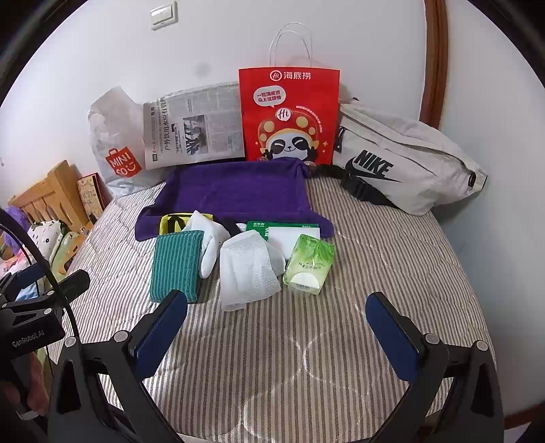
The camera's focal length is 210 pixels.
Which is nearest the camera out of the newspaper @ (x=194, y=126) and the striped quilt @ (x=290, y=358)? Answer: The striped quilt.
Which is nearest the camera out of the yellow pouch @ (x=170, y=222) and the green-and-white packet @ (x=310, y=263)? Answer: The green-and-white packet.
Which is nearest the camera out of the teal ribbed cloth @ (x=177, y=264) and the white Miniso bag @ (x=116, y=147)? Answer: The teal ribbed cloth.
